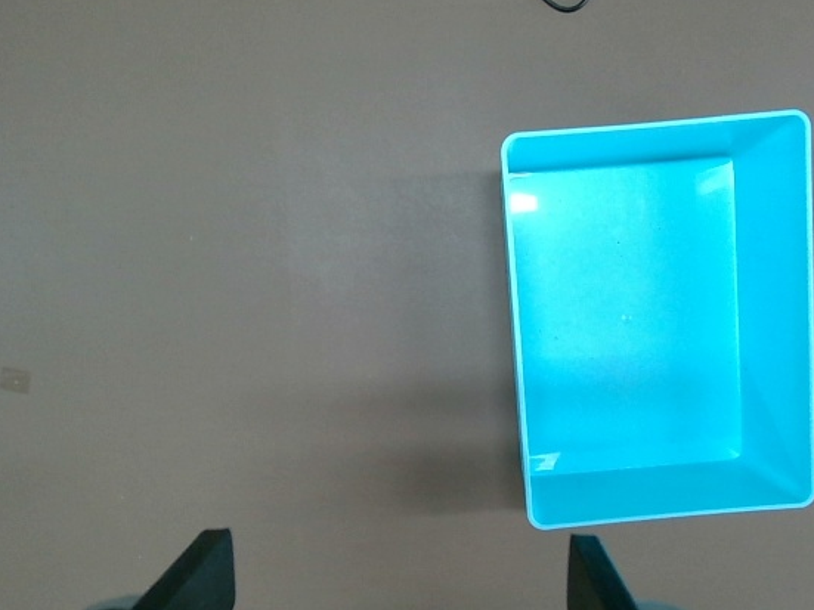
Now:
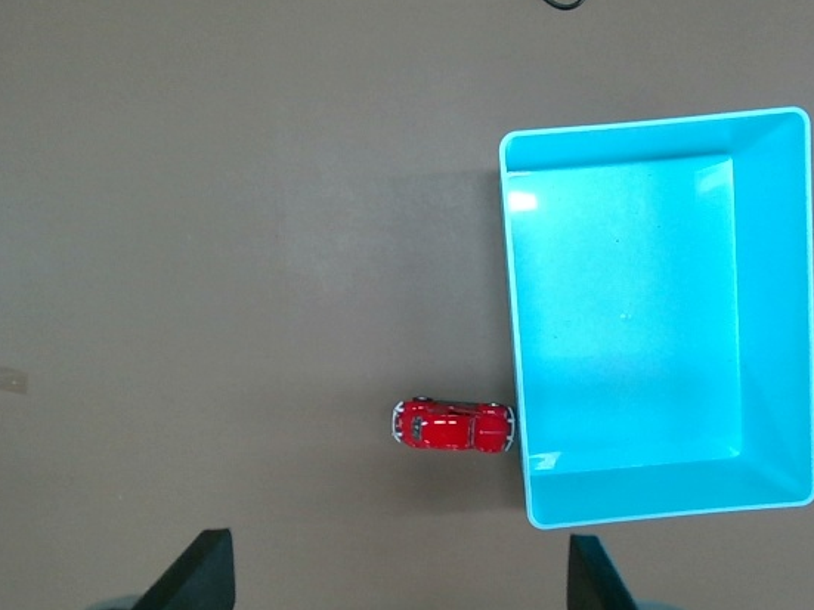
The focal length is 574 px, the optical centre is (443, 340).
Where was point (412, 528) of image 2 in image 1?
[413, 528]
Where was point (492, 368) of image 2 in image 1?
[494, 369]
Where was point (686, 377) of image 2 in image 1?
[686, 378]
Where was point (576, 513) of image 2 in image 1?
[577, 513]
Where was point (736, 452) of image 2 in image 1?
[736, 454]
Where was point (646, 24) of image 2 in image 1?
[647, 26]
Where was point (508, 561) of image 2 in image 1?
[509, 562]
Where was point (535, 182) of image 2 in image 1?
[536, 183]
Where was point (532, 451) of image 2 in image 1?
[532, 451]
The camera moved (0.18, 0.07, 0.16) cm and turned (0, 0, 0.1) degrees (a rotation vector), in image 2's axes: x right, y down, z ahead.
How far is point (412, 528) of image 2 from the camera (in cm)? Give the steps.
Match in image 1: (413, 528)
Lens distortion: small
Without the rotation = (413, 528) rotated by (0, 0, -0.1) degrees = (413, 528)
Shift in x = 413 - 412 = 1 px, too small to triangulate
Depth by eye ≈ 57.2 cm
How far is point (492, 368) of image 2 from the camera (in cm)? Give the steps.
Match in image 1: (494, 369)
Lens distortion: small
Without the rotation = (494, 369) rotated by (0, 0, -0.1) degrees = (494, 369)
Shift in x = 494 - 492 = 2 px, too small to triangulate
Depth by eye ≈ 55.6 cm
